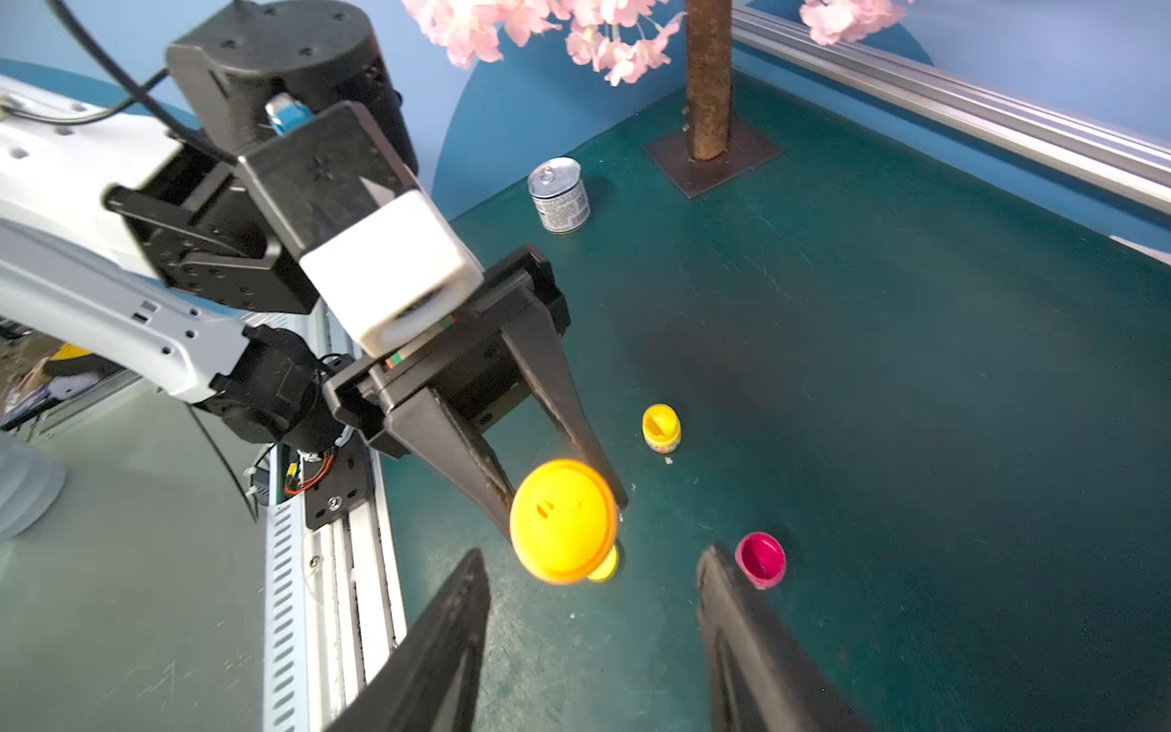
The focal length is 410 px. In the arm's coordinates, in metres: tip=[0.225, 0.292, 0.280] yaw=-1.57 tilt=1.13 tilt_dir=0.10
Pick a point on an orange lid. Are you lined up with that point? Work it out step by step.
Orange lid: pixel (563, 519)
Going straight down, the gripper lands at: (668, 650)
Offset right in the picture ≈ -0.013 m
Offset up in the picture ≈ 0.019 m
Picture right, in the arm's axes = (cos(yaw), sin(yaw)) = (cos(-1.57), sin(-1.57)) = (0.001, -1.000)
Picture up, in the arm's axes = (-sin(yaw), cos(yaw)) = (1.000, 0.001)
Move = offset right × picture right + offset up × picture up = -0.013 × (0.001, -1.000) + 0.019 × (1.000, 0.001) = (0.019, 0.013) m
New position = tip + move = (0.225, 0.292) + (0.019, 0.013) = (0.244, 0.305) m
Distance to move = √(0.019² + 0.013²) = 0.023 m
Lined up (within 0.02 m)? 0.023 ≥ 0.02, so no
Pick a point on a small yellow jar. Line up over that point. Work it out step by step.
Small yellow jar: pixel (662, 429)
Going straight down, the gripper lands at: (668, 650)
Offset right in the picture ≈ 0.014 m
Offset up in the picture ≈ 0.150 m
Picture right, in the arm's axes = (cos(yaw), sin(yaw)) = (cos(-1.57), sin(-1.57)) = (0.001, -1.000)
Picture up, in the arm's axes = (-sin(yaw), cos(yaw)) = (1.000, 0.001)
Move = offset right × picture right + offset up × picture up = 0.014 × (0.001, -1.000) + 0.150 × (1.000, 0.001) = (0.150, -0.014) m
New position = tip + move = (0.225, 0.292) + (0.150, -0.014) = (0.375, 0.278) m
Distance to move = √(0.150² + (-0.014)²) = 0.151 m
Already lined up (within 0.02 m)? 0.151 ≥ 0.02, so no
